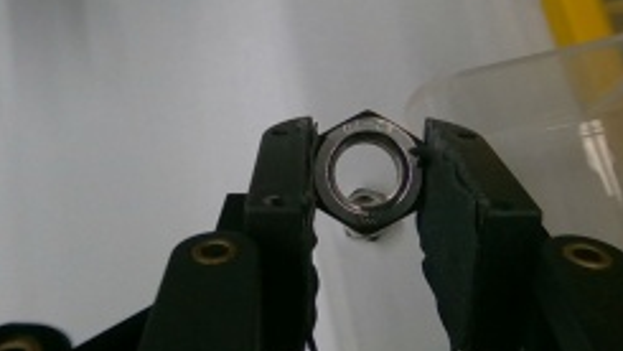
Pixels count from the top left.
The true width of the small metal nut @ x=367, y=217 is 2 cm.
